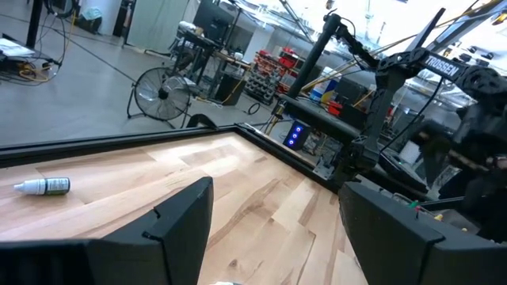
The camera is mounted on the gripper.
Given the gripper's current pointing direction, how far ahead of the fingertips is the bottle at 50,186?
The bottle at 50,186: 17cm.
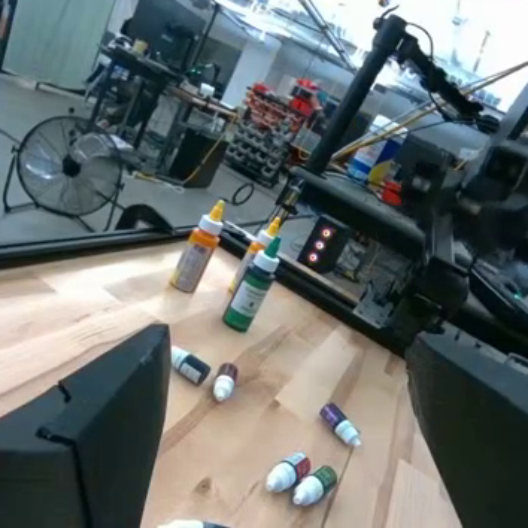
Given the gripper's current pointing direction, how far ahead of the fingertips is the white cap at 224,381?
The white cap at 224,381: 28cm.
